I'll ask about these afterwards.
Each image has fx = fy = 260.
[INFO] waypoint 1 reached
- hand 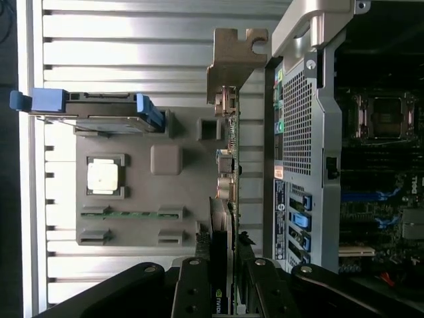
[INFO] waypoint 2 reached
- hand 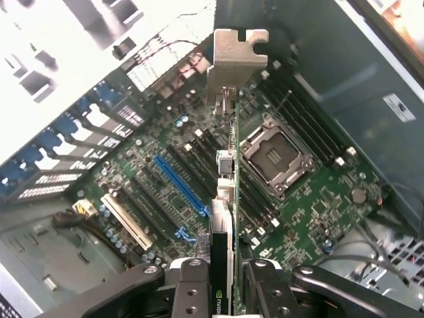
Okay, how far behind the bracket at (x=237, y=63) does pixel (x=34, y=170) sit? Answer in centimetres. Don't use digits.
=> Eleven centimetres.
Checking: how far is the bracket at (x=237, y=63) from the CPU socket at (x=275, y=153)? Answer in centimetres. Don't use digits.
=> Twenty-four centimetres.
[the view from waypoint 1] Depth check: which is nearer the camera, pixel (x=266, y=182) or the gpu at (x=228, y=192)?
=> The gpu at (x=228, y=192).
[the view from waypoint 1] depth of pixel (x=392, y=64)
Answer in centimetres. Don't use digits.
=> Thirty-eight centimetres.
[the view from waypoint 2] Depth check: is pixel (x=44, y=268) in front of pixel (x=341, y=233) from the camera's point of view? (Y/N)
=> Y.
